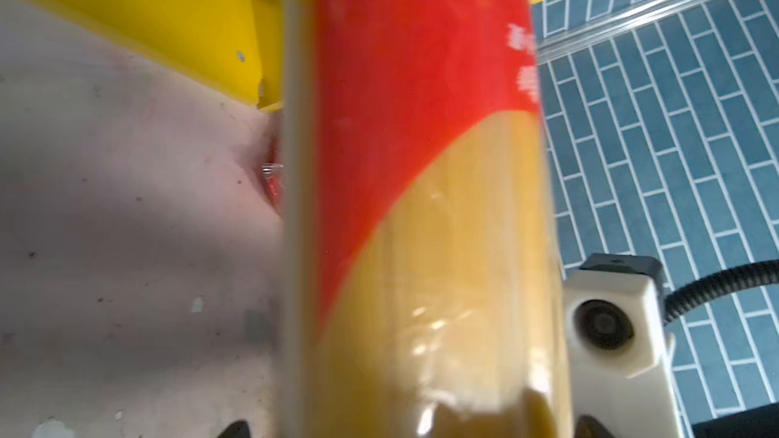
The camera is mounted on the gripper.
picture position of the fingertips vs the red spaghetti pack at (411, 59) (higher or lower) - Lower.
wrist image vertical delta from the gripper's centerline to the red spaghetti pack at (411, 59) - 7.5 cm up.
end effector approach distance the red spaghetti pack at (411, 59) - 2.7 cm.
